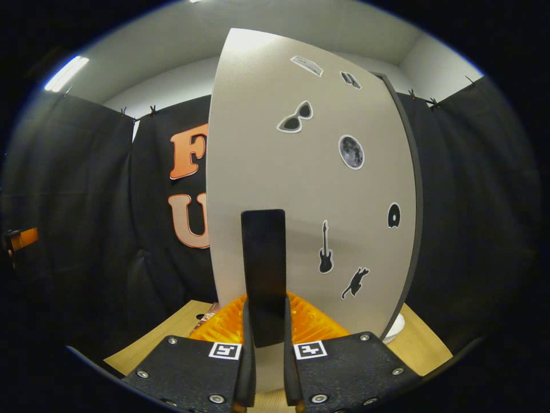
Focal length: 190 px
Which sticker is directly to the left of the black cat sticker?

The guitar sticker

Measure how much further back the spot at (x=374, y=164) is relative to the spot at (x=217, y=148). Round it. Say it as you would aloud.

Three centimetres.

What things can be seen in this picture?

A grey door with stickers and a black handle, a gripper with orange fingers, black curtains, large letters and a ceiling light.

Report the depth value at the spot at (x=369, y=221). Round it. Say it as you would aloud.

Eighteen centimetres.

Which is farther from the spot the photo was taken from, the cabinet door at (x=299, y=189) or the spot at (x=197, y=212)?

The spot at (x=197, y=212).

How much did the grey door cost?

Can't tell from the photo

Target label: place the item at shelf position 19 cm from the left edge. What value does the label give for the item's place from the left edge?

19 cm

